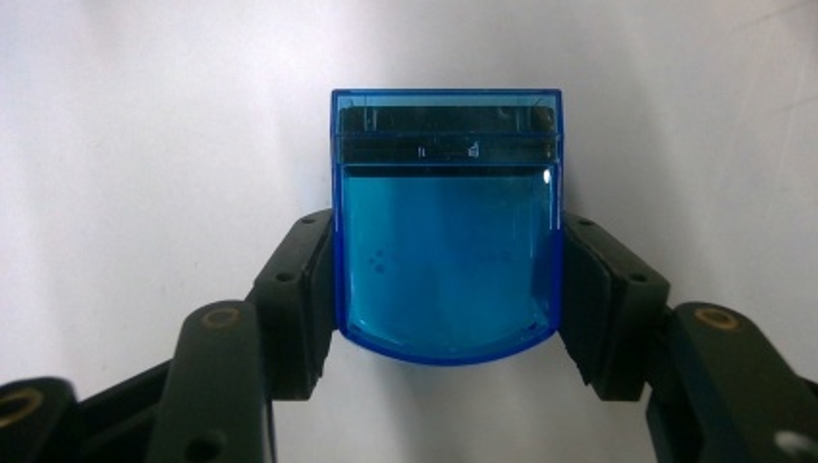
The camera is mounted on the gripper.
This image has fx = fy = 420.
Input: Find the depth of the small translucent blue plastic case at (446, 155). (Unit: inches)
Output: 3.4 in
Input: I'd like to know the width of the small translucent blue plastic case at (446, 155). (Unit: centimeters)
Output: 4.8 cm
